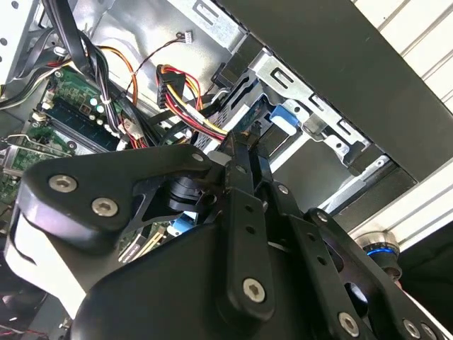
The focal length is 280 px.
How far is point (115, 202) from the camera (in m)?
0.073
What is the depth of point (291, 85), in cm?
14.1
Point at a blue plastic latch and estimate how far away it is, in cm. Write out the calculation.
Position in the image: (282, 117)
Endpoints: (273, 111), (296, 128)
Size in the image = sqrt((296 - 273)^2 + (128 - 111)^2) = 29 px
True size ≈ 1.6 cm
Distance from the camera = focal length * true size / size in the image = 280 * 1.6 / 29 = 15.4 cm
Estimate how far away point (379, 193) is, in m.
0.168
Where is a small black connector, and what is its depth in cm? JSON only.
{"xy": [170, 78], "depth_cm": 16.7}
